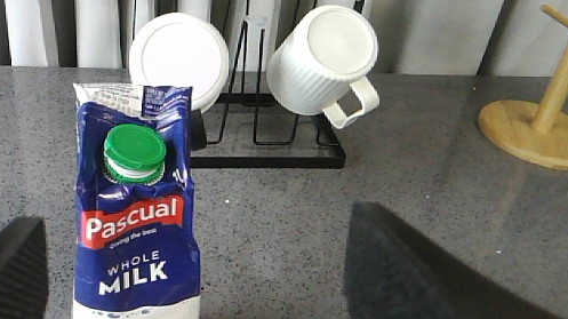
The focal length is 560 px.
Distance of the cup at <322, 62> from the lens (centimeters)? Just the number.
49.1

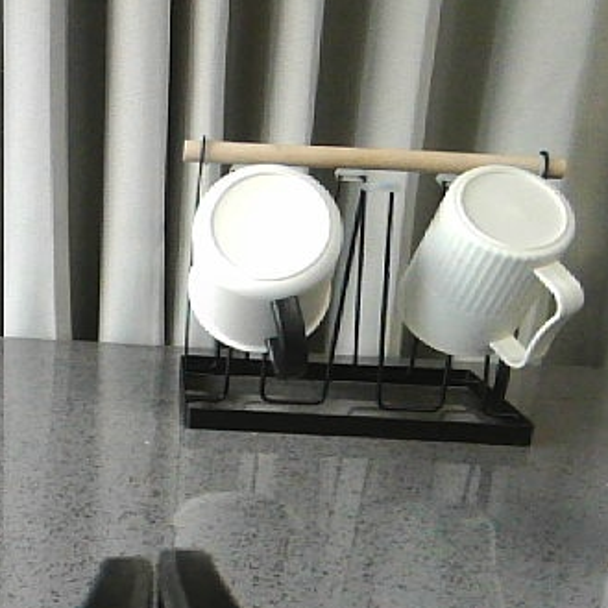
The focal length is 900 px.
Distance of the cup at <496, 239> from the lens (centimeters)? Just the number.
51.7

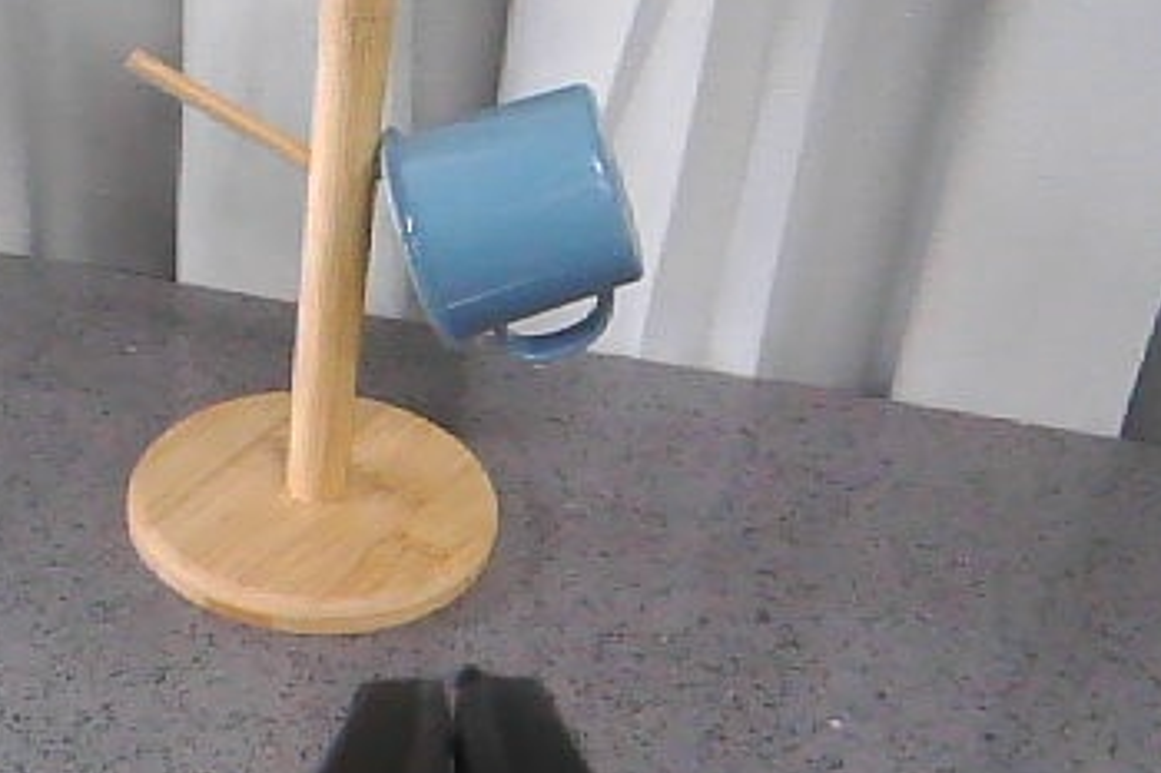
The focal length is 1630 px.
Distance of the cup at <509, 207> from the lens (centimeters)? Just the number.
49.1

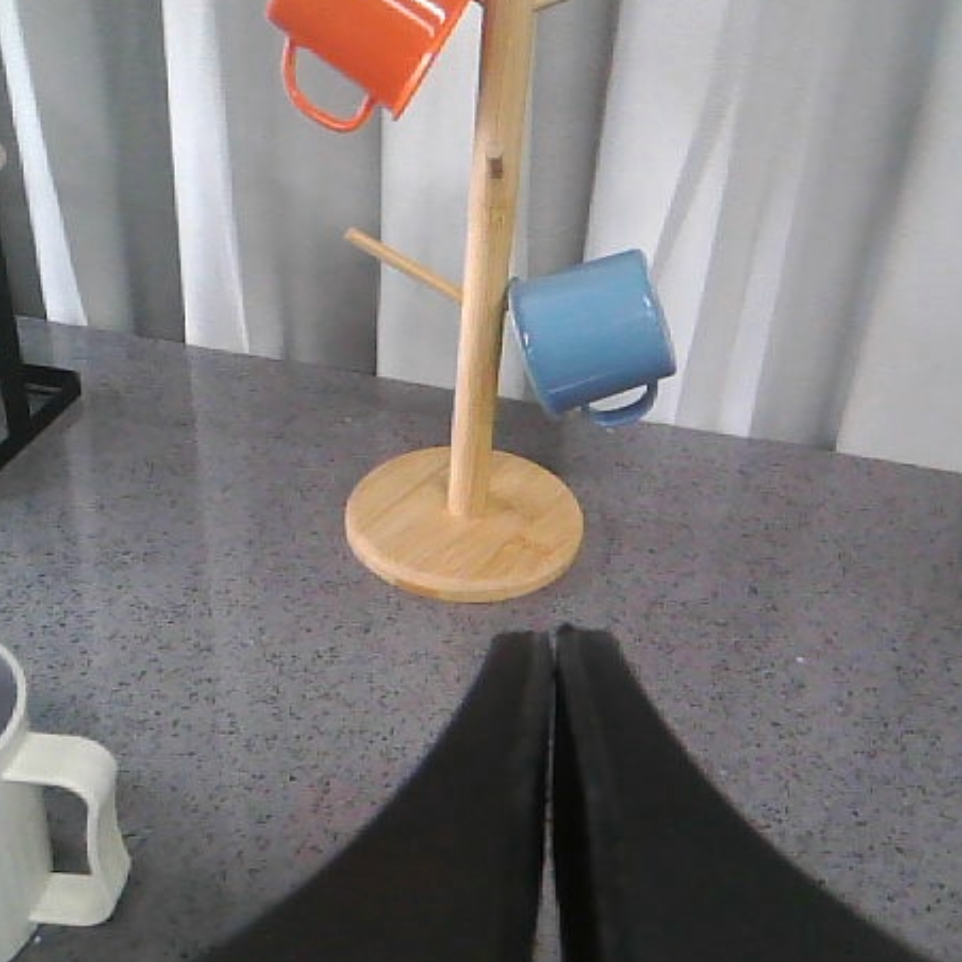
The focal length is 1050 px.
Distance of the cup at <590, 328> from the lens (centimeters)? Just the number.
49.1

